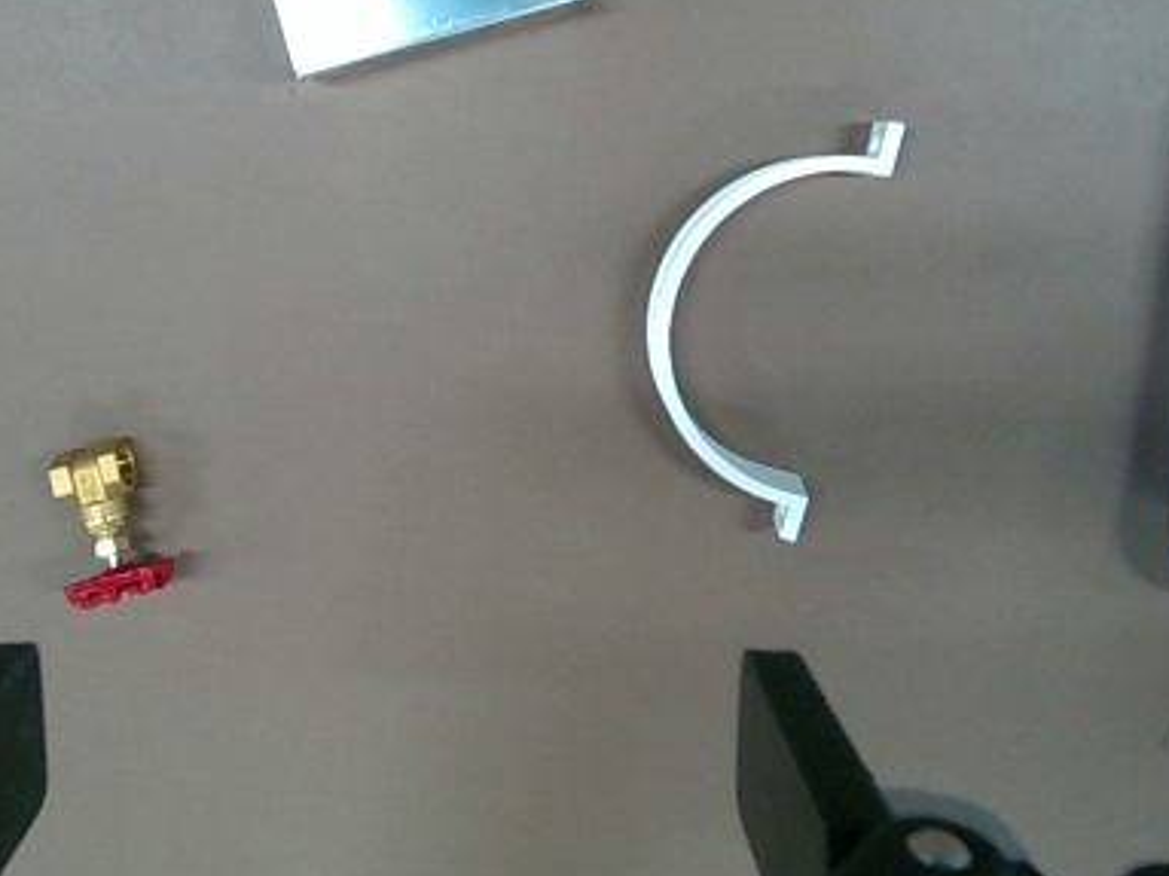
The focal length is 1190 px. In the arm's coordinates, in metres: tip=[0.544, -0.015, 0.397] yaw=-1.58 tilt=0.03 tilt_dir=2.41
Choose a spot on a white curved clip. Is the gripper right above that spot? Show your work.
White curved clip: at (755, 480)
Where the gripper would land: (458, 306)
Error right in the image: about 0.137 m
Error up in the image: about -0.081 m
Image right, in the arm's axes = (cos(yaw), sin(yaw)) = (cos(-1.58), sin(-1.58)) = (-0.009, -1.000)
Image up, in the arm's axes = (-sin(yaw), cos(yaw)) = (1.000, -0.009)
Move = error right * image right + error up * image up = 0.137 * (-0.009, -1.000) + (-0.081) * (1.000, -0.009) = (-0.082, -0.136) m
Goal = tip + move = (0.544, -0.015) + (-0.082, -0.136) = (0.462, -0.151) m
Length of the move = sqrt((-0.082)^2 + (-0.136)^2) = 0.159 m
Lined up (within 0.02 m)? 0.159 >= 0.02, so no
